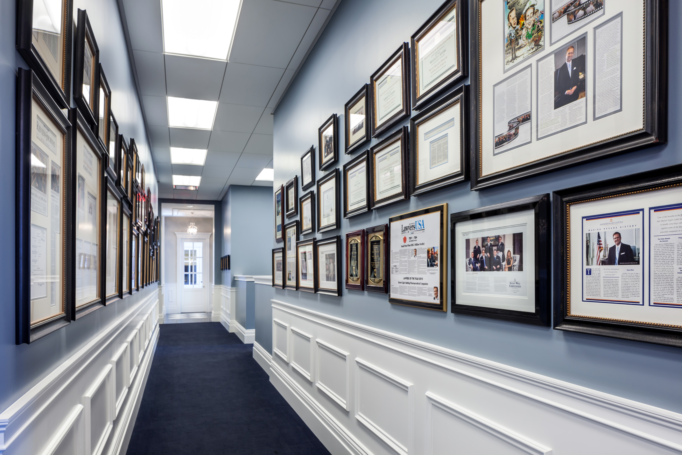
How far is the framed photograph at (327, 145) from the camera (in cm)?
290.8
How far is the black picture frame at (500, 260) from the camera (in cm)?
121.9
